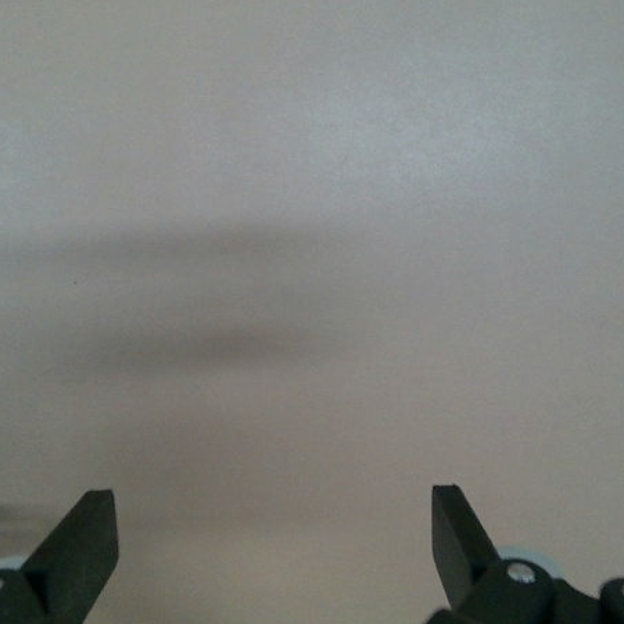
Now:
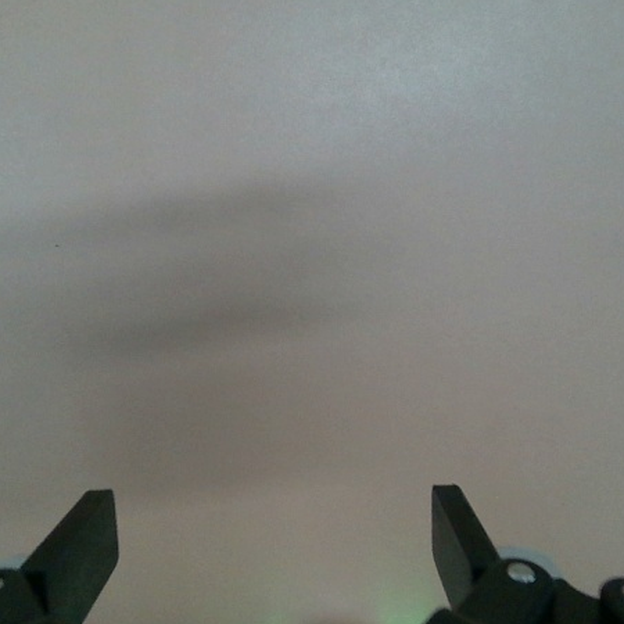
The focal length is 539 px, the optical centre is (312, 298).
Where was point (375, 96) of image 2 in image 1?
[395, 165]
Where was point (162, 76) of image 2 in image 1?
[197, 130]
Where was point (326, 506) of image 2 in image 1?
[315, 561]
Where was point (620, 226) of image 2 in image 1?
[620, 306]
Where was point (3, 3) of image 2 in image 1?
[56, 52]
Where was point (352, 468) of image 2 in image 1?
[345, 523]
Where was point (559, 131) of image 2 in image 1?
[566, 211]
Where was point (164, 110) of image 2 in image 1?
[195, 161]
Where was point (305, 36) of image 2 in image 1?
[335, 106]
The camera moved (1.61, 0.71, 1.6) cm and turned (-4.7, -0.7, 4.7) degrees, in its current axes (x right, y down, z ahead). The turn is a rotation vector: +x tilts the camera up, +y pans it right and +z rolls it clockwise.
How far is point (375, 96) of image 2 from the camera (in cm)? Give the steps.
Match in image 1: (395, 165)
Lens distortion: small
Corrected for the turn = (395, 165) rotated by (4.7, 0.7, -4.7) degrees = (391, 110)
Parallax in x = 391 − 375 = 16 px
Pixels from centre = 391 − 312 = 79 px
Depth = (focal length × move right − pixels from centre × move ahead) / parallax = (539 × 1.61 − 79 × 1.6) / 16 = (867.79 − 126.4) / 16 = 741.39 / 16 = 46.3 cm
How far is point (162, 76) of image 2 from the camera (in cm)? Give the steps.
Match in image 1: (197, 130)
Lens distortion: small
Corrected for the turn = (197, 130) rotated by (4.7, 0.7, -4.7) degrees = (185, 91)
Parallax in x = 185 − 162 = 23 px
Pixels from centre = 185 − 312 = -127 px
Depth = (focal length × move right − pixels from centre × move ahead) / parallax = (539 × 1.61 − (-127) × 1.6) / 23 = (867.79 − (-203.2)) / 23 = 1070.99 / 23 = 46.6 cm
